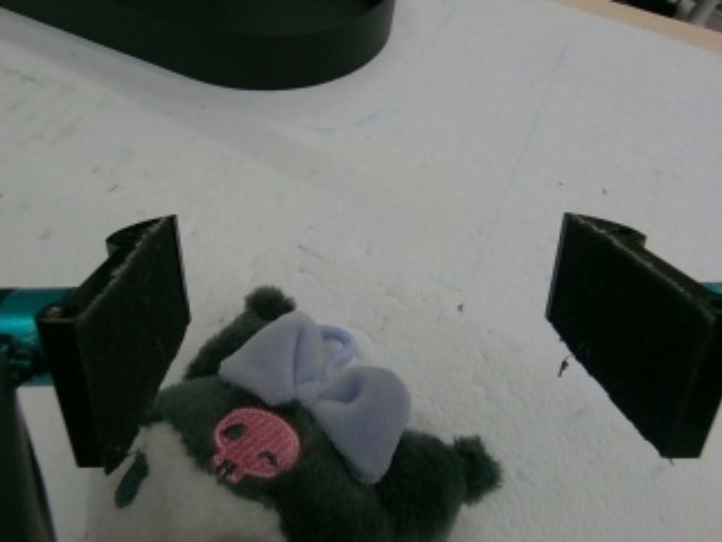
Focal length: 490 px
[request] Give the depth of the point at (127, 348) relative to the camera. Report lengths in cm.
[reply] It's roughly 7.9cm from the lens.
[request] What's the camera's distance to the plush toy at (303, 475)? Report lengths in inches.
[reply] The depth is 3.7in.
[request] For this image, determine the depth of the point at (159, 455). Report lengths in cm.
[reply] That's 9.6cm.
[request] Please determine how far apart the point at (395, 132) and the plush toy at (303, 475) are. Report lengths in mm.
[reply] 180mm or so.
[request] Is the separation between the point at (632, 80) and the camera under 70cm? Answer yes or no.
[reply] yes
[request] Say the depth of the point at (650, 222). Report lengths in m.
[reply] 0.221m from the camera.
